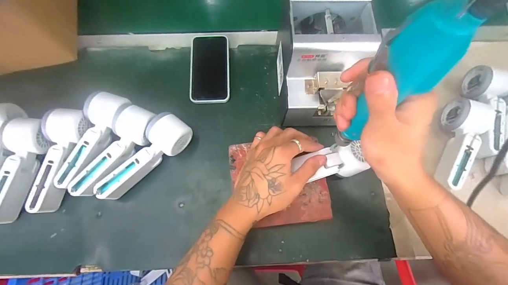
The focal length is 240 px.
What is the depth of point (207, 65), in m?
0.450
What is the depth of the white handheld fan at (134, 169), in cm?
38.3
